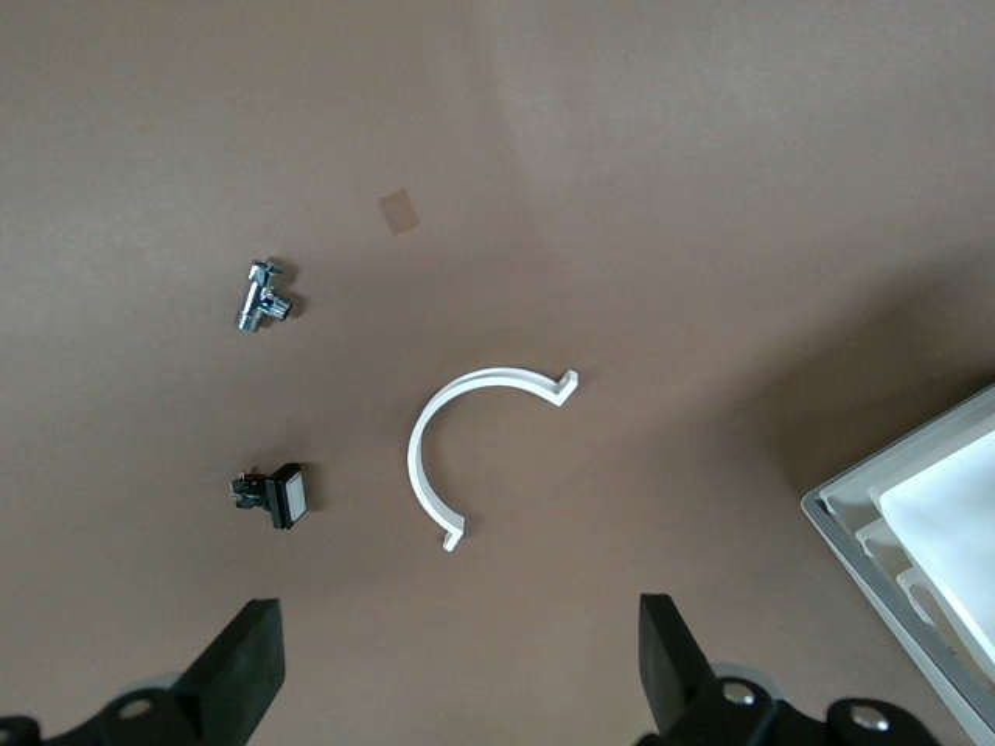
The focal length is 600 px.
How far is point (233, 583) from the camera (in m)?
0.583
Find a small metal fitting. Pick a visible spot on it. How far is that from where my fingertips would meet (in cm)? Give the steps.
Where the fingertips would meet: at (464, 607), depth ~ 16.4 cm
Small metal fitting: at (261, 294), depth ~ 47.8 cm
Forward = object depth - fingertip depth = 47.8 - 16.4 = 31.4 cm
Right of the fingertips ~ -18.1 cm
Down from the fingertips ~ -13.0 cm
Total distance = sqrt(forward**2 + right**2 + down**2) = sqrt(31.4**2 + (-18.1)**2 + (-13.0)**2) = 38.5 cm
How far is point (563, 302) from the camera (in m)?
0.487
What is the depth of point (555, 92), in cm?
43.7
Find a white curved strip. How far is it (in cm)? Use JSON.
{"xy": [417, 448], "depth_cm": 52.0}
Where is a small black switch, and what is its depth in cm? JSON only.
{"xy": [277, 495], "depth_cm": 51.4}
